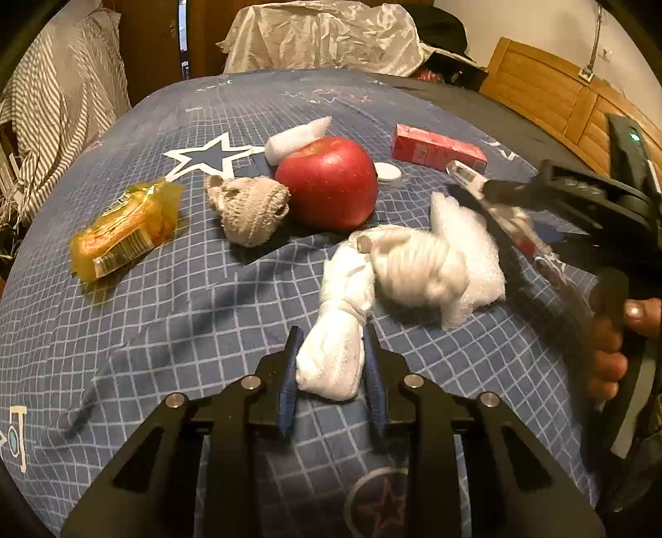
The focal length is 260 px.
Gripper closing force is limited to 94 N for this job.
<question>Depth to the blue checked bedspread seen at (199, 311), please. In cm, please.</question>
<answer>12.5</answer>
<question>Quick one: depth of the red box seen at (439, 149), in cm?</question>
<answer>27.5</answer>
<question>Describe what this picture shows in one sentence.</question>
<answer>A gripper's dark jaws are at a white cloth-like bundle on a bed, with an apple, small packets and other bundles nearby, while a hand holds another gripper-like device at the right.</answer>
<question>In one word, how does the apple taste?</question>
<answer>Unknown</answer>
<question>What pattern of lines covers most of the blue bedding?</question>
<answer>A white grid</answer>
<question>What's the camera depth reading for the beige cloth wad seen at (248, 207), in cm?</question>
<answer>14.5</answer>
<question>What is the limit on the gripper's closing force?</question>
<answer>94 N</answer>
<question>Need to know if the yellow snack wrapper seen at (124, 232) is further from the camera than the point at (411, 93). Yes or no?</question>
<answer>No.</answer>
